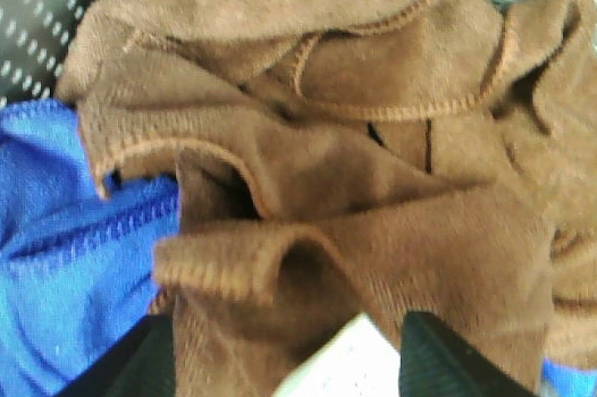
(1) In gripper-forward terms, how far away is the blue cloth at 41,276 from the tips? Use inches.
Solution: 1.4 in
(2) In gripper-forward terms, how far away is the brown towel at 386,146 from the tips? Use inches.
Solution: 4.0 in
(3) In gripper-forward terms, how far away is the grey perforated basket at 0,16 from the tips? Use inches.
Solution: 2.2 in
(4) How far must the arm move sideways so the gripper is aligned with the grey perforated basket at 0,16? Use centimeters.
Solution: 7.3 cm left
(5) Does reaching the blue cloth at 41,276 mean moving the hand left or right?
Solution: left
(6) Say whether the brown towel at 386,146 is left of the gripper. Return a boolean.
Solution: false
